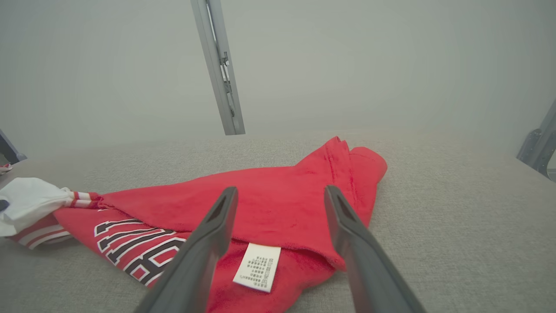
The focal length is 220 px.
Does the care label surpass 0.51 inches in width? Yes or no? yes
Kindly provide the distance between the care label at (255, 273) and the red garment at (280, 215). Tell me briefly. Best guess: 2.0 inches.
